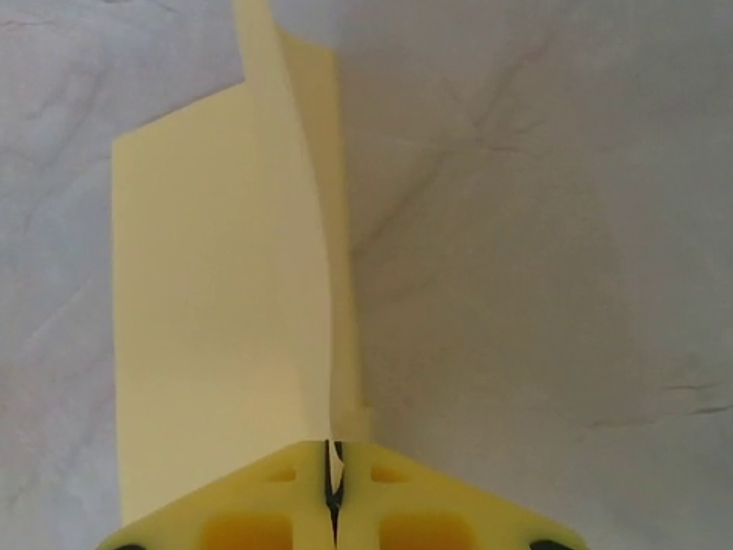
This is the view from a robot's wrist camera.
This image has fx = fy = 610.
Input: Estimate the camera's range to the spot at pixel (225,76).
A: 19.0 centimetres
B: 31.5 centimetres
Output: A
Input: Is the spot at pixel (552,272) at less than 8 centimetres from the camera?
A: Yes
B: No
Output: B
Input: I want to know how far the spot at pixel (690,342) is from the spot at pixel (114,81).
A: 12.7 centimetres
B: 21.0 centimetres
Output: B
Input: Can you see whether the spot at pixel (22,485) or the spot at pixel (114,81) is farther from the camera?
A: the spot at pixel (114,81)
B: the spot at pixel (22,485)
Output: B
Input: Can you estimate how far the spot at pixel (444,384) is from the spot at pixel (22,485)?
A: 35.8 centimetres
B: 21.8 centimetres
Output: B
Input: Could you work out the distance between the spot at pixel (552,272) and the spot at pixel (225,76)?
A: 47.2 centimetres
B: 23.8 centimetres
C: 12.0 centimetres
Output: C
Input: Estimate the distance between the camera and the spot at pixel (444,384).
A: 42.9 centimetres
B: 14.6 centimetres
C: 73.5 centimetres
D: 25.0 centimetres
Output: B
Input: Would the spot at pixel (134,443) be farther from the viewpoint than the spot at pixel (690,342)?
A: No
B: Yes
Output: B
